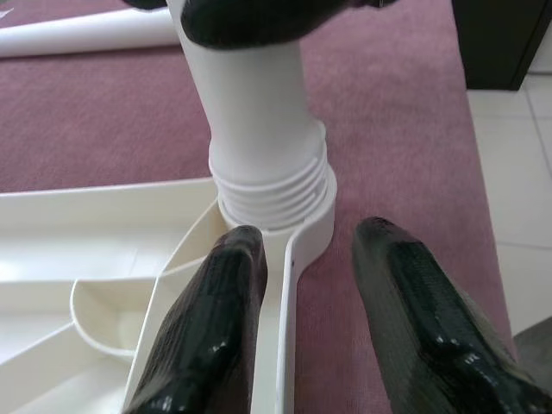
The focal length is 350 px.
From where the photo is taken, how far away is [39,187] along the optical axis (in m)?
0.25

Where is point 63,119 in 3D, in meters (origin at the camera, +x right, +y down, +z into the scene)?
(-0.184, -0.074, 0.298)

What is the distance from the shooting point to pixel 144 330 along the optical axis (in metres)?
0.14

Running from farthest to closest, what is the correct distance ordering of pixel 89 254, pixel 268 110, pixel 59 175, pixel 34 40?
pixel 34 40, pixel 59 175, pixel 89 254, pixel 268 110

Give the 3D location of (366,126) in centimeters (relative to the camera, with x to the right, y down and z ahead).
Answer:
(5.8, -5.3, 23.3)

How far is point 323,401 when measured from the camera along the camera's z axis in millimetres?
136

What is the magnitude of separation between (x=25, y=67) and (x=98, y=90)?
12.9 cm

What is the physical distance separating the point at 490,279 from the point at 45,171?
0.960 ft

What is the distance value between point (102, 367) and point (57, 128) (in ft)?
0.72

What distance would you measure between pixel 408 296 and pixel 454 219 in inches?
5.28

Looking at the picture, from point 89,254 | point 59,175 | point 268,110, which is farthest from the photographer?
point 59,175

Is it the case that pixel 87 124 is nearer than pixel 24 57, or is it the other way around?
pixel 87 124

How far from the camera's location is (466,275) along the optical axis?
0.16 metres

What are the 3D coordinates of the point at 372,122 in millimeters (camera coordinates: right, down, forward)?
(62, -55, 234)

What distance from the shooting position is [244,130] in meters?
0.13

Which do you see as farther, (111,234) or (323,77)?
(323,77)

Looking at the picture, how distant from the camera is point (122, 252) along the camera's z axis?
7.78 inches

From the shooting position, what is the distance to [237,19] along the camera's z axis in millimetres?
86

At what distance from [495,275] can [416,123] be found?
109mm

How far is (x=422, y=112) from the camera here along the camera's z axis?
0.23m

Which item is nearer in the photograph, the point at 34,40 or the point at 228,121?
the point at 228,121

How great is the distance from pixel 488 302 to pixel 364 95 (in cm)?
16.1

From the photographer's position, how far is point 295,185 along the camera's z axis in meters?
0.15
